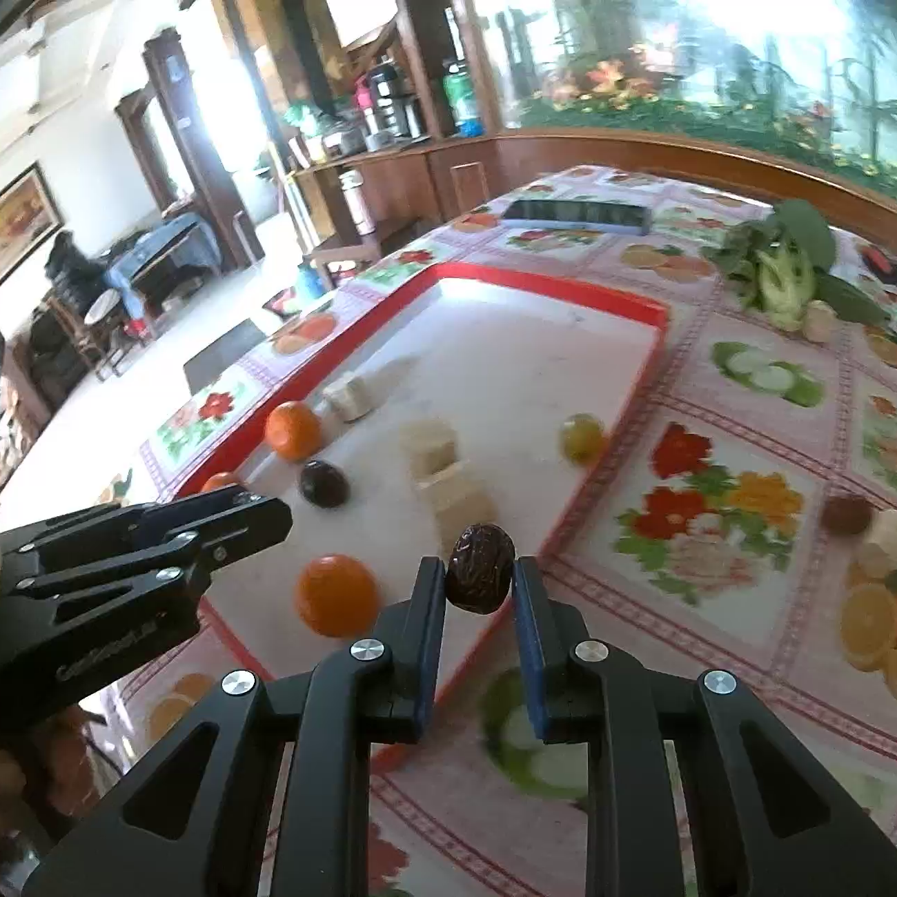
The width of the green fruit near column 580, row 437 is 0.023 metres.
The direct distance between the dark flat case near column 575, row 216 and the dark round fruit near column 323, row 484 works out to 0.389 metres.
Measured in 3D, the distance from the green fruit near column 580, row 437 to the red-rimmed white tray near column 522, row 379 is 0.073 metres.
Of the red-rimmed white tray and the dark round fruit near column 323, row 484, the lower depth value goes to the dark round fruit.
